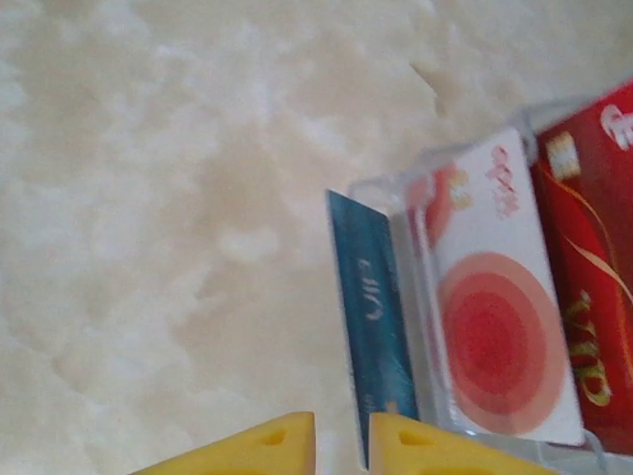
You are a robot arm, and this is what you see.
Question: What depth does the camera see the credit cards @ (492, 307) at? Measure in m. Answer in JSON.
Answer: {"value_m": 0.146}

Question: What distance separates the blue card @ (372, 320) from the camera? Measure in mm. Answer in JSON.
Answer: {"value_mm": 171}

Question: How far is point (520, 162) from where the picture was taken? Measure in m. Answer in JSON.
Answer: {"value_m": 0.137}

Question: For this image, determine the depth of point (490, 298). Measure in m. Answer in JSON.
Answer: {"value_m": 0.146}

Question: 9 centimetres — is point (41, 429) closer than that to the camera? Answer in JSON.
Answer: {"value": false}

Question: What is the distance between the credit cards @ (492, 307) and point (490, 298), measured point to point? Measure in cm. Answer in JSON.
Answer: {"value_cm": 0.3}

